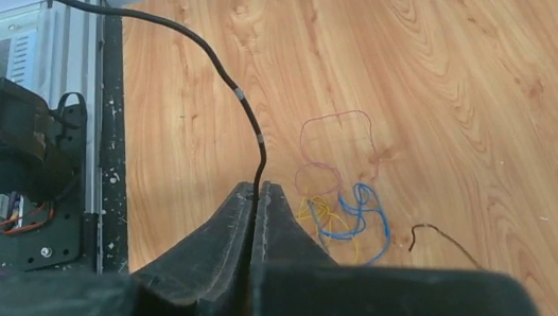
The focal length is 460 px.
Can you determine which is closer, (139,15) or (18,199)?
(18,199)

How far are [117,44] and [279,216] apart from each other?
0.593 metres

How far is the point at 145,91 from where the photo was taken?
1.867 feet

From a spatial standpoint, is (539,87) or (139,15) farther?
(139,15)

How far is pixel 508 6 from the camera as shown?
1.778ft

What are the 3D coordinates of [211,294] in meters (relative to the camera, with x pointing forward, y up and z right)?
(0.063, -0.019, -0.009)

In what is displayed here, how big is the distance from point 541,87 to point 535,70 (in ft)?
0.075

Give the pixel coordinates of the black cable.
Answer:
(261,148)

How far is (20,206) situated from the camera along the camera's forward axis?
51.1 centimetres

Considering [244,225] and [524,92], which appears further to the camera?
[524,92]

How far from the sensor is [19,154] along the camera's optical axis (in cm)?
40.9

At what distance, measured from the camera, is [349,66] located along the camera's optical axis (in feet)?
1.771

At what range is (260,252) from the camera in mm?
88

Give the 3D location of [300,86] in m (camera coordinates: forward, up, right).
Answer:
(0.538, 0.085, 0.025)

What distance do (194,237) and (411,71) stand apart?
1.550 feet

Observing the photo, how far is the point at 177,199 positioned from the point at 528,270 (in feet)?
1.150

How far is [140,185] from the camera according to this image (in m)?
0.513

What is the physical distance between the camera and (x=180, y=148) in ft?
1.724
